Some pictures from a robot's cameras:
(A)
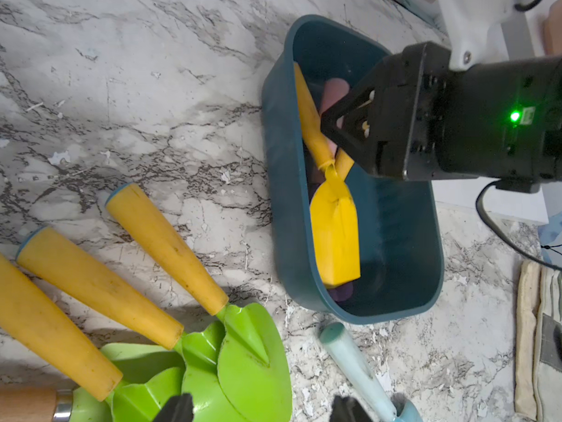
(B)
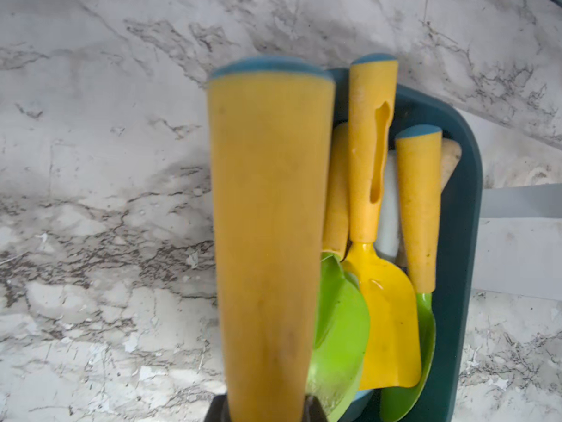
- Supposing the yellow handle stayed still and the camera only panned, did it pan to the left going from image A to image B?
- Yes.
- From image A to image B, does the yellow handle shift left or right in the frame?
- Right.
